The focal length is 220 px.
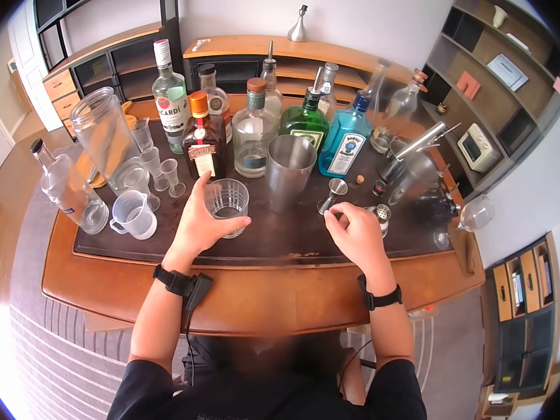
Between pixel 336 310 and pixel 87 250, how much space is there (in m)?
0.574

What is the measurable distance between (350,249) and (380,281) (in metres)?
0.074

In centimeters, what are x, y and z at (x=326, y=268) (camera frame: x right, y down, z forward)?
(9.3, 11.6, 41.1)

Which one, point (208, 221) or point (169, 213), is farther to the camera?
point (169, 213)

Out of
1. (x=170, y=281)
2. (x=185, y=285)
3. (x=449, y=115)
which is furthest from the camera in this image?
(x=449, y=115)

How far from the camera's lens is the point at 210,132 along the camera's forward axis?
1.258 feet

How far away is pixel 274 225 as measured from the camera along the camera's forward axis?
1.575 ft

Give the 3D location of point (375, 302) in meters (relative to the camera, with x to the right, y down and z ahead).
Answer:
(0.159, 0.152, 0.308)

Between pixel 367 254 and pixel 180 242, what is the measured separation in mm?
291

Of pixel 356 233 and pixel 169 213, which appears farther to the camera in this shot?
pixel 169 213

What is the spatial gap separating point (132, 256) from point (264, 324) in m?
0.305

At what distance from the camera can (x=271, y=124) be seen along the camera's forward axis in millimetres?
410

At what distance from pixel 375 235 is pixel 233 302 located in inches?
10.63

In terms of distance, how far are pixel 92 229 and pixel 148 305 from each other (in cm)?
28.4

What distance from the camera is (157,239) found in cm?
40.4

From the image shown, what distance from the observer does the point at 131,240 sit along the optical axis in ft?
1.289

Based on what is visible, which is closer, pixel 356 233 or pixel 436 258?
pixel 356 233

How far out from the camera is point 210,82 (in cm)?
39.7

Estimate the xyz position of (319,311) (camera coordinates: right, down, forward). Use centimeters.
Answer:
(7.5, 19.1, 36.9)

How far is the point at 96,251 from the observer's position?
1.171 ft

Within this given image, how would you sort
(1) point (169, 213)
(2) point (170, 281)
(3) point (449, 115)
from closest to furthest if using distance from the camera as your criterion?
(2) point (170, 281) → (1) point (169, 213) → (3) point (449, 115)

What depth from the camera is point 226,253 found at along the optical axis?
1.482 ft

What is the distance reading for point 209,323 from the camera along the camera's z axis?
0.339 m
